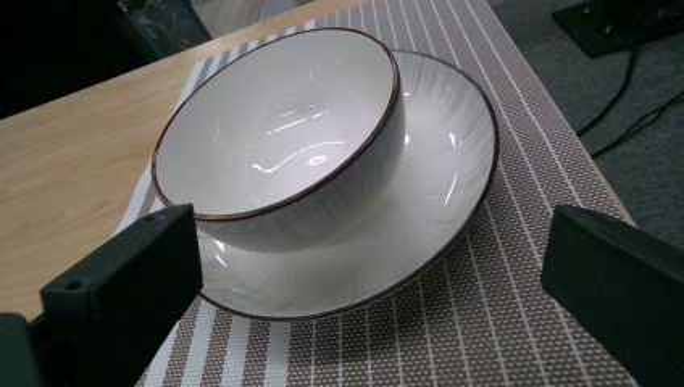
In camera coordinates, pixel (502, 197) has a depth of 173 millimeters.
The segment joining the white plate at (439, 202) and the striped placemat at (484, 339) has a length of 64 millimeters.
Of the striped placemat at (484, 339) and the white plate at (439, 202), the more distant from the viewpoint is the white plate.
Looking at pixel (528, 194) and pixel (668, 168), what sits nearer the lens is pixel (528, 194).
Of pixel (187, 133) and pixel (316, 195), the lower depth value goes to pixel (316, 195).
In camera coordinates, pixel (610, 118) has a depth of 958 millimeters.
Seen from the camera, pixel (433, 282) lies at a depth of 159 millimeters.
